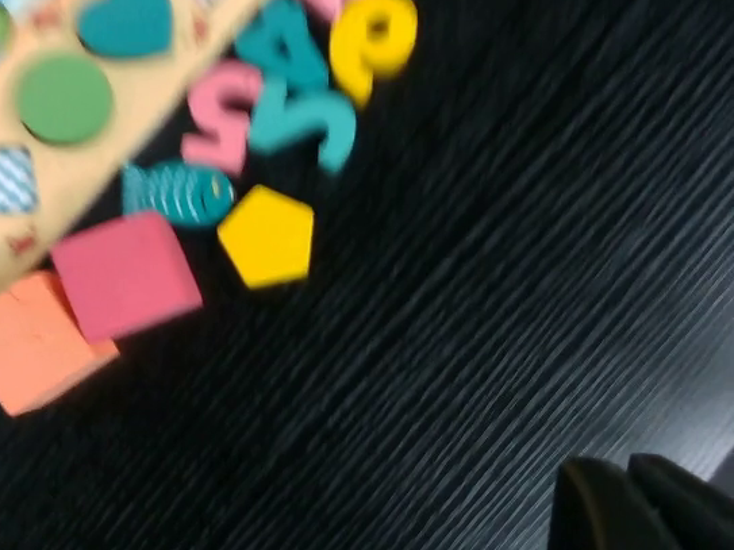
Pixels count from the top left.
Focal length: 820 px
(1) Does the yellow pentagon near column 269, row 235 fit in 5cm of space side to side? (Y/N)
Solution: Y
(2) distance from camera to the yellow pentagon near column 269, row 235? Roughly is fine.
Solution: 30cm
